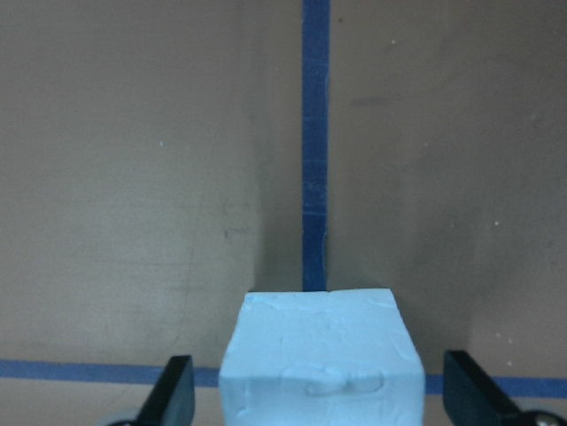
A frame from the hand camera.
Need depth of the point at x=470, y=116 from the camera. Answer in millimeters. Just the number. 153
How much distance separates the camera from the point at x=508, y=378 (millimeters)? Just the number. 177
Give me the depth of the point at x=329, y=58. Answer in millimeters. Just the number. 152
